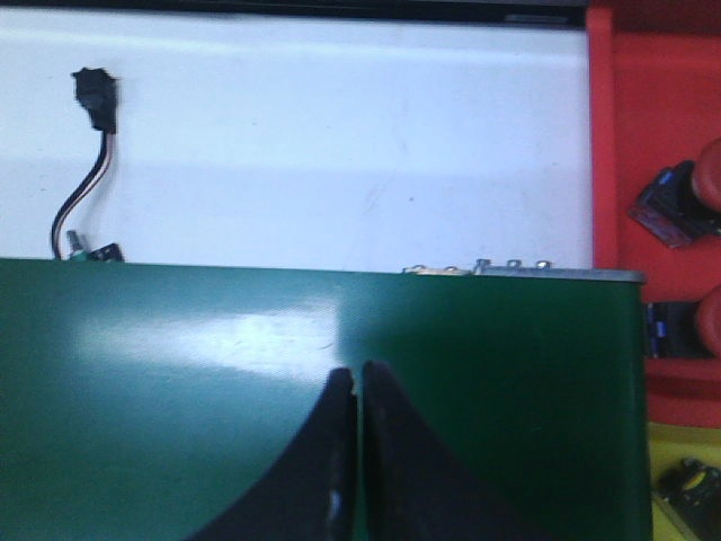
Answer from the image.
**Question:** Point x=316, y=358 vs point x=203, y=253, which is nearer the lens?
**Answer:** Point x=316, y=358

**Question:** What's the as-the-crow-flies distance from point x=629, y=514 to point x=339, y=299?
**Answer:** 15 cm

**Question:** At what distance from the camera does point x=339, y=299 appear?
**Answer:** 26 cm

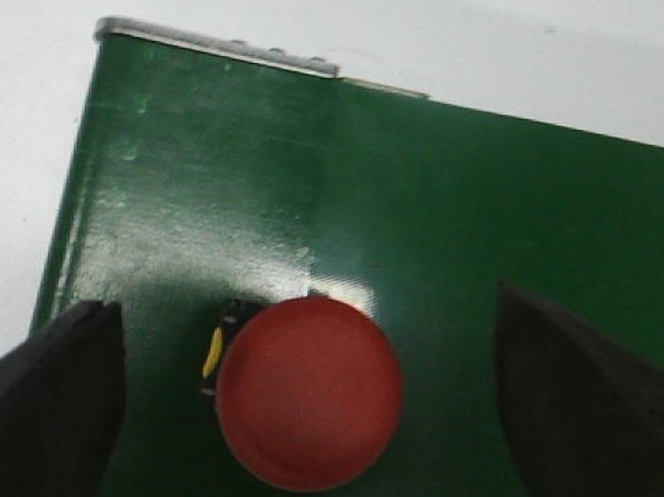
**Question:** Point x=257, y=256 vs point x=43, y=488, which is nearer the lens?
**Answer:** Point x=43, y=488

**Question:** What's the as-the-crow-flies distance from point x=73, y=329 to point x=257, y=256?
**Answer:** 11 cm

**Question:** At what distance from the camera does point x=297, y=215 appear?
**Answer:** 21 cm

